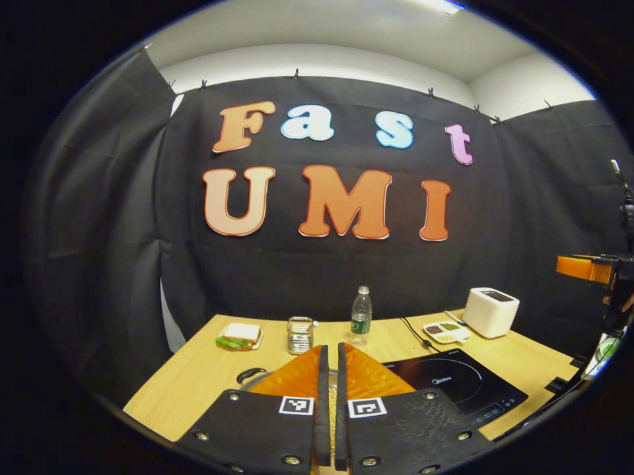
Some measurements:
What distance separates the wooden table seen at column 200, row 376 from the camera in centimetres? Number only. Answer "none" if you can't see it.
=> 35.5
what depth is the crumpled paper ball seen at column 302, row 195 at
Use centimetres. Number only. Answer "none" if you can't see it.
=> none
